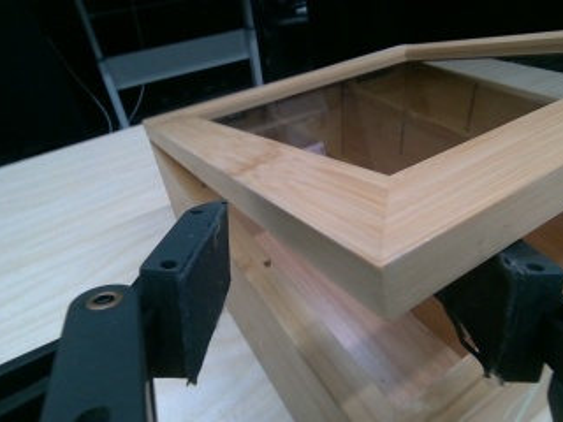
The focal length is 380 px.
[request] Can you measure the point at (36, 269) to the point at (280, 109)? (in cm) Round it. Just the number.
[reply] 21
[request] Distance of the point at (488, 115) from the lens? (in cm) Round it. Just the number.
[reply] 26
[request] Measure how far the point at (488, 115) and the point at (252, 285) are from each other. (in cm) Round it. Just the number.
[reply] 23
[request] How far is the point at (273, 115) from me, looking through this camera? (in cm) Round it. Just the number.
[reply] 29
